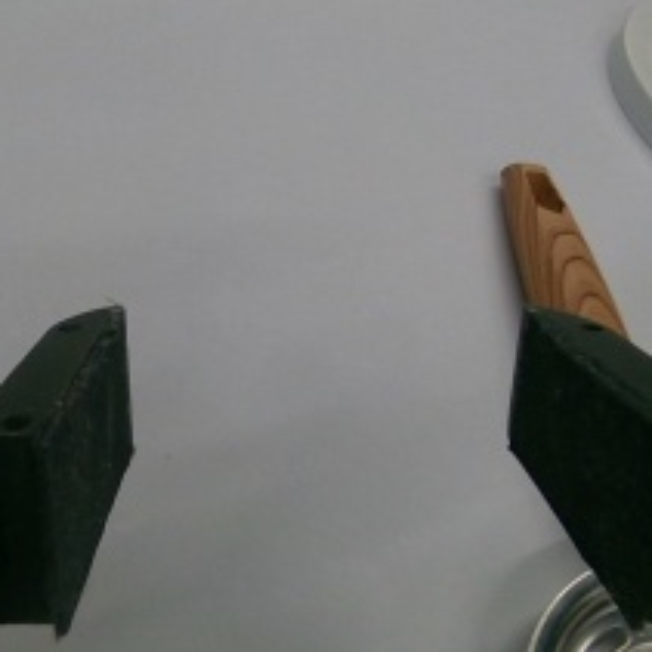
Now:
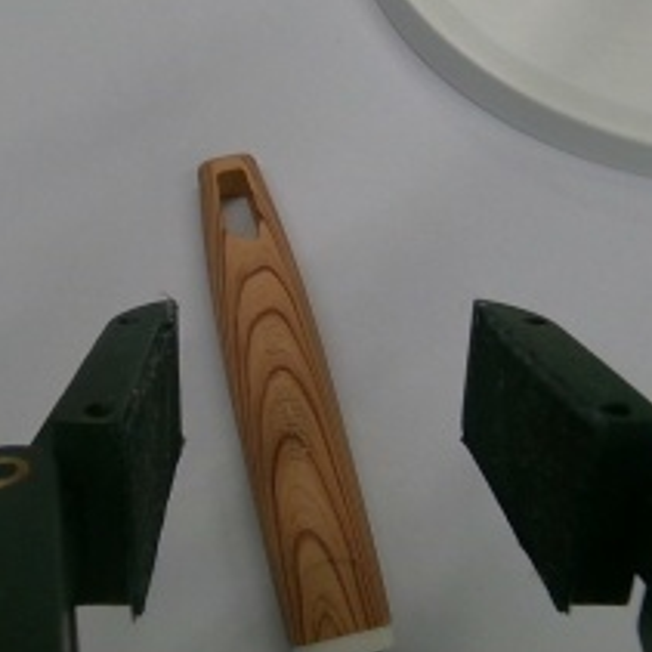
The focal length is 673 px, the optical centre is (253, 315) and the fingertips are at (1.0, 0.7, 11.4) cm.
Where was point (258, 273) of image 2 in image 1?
[565, 234]
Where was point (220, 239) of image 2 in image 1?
[532, 208]
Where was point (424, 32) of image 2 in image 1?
out of view
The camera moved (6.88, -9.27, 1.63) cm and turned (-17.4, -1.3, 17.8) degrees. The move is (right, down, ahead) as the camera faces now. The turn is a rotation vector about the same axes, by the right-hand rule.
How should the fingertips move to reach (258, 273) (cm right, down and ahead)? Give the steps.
Match in image 1: (565, 234)
Lens distortion: small
With the camera's turn undone = (565, 234) rotated by (17.4, 1.3, -17.8) degrees = (541, -98)
Disparity in y = -98 - 273 = -371 px
Pixels from centre = -98 - 315 = -413 px
Depth = (focal length · move down - pixels from centre · move ahead) / disparity = (673 · (-9.27) - (-413) · 1.63) / (-371) = (-6238.71 - (-673.19)) / (-371) = -5565.52 / (-371) = 15.0 cm
Right of the camera = (x - centre x) · depth / focal length = (258 - 253) · 15.0 / 673 = 0.1 cm
Down from the camera = (y - centre y) · depth / focal length = (273 - 315) · 15.0 / 673 = -0.9 cm
Offset = (right, down, depth) - fingertips = (0.1, -0.9, 15.0) - (1.0, 0.7, 11.4) = (-0.9, -1.6, 3.6) cm
If I closed now, would that point be between the fingertips? no
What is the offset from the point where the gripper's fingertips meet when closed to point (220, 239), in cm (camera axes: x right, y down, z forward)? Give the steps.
Match in image 1: (532, 208)
Lens distortion: small
With the camera's turn undone = (532, 208) rotated by (17.4, 1.3, -17.8) degrees = (499, -117)
Disparity in y = -117 - 239 = -356 px
Pixels from centre = -117 - 315 = -432 px
Depth = (focal length · move down - pixels from centre · move ahead) / disparity = (673 · (-9.27) - (-432) · 1.63) / (-356) = (-6238.71 - (-704.16)) / (-356) = -5534.55 / (-356) = 15.5 cm
Right of the camera = (x - centre x) · depth / focal length = (220 - 253) · 15.5 / 673 = -0.8 cm
Down from the camera = (y - centre y) · depth / focal length = (239 - 315) · 15.5 / 673 = -1.8 cm
Offset = (right, down, depth) - fingertips = (-0.8, -1.8, 15.5) - (1.0, 0.7, 11.4) = (-1.8, -2.5, 4.1) cm
If I closed now, would that point be between the fingertips? no
